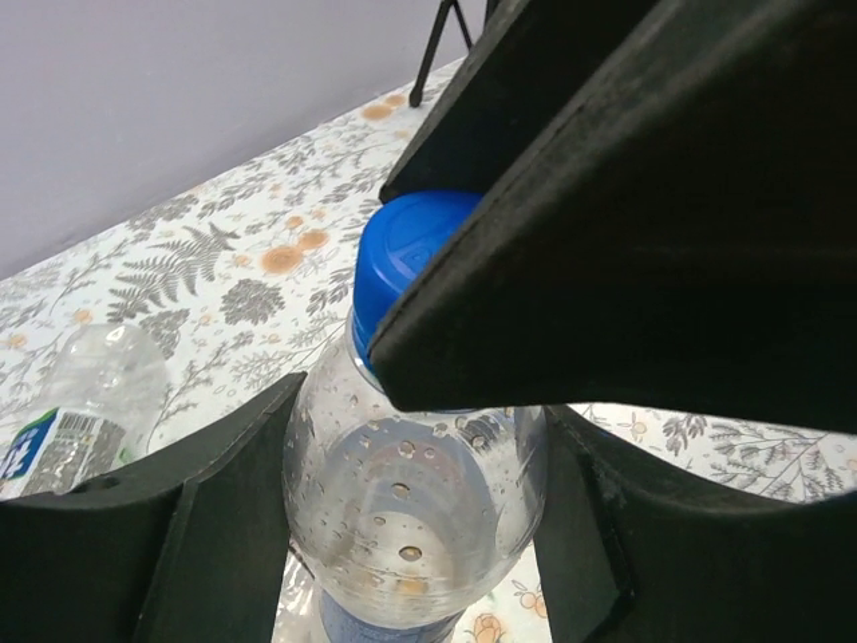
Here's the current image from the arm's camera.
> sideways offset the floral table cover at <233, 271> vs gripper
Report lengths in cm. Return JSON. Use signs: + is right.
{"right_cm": -18.4}
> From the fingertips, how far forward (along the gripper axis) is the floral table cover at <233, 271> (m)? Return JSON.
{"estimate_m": 0.294}
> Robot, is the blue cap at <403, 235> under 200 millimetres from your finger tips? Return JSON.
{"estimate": true}
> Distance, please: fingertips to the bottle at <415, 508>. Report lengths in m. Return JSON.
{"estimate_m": 0.056}
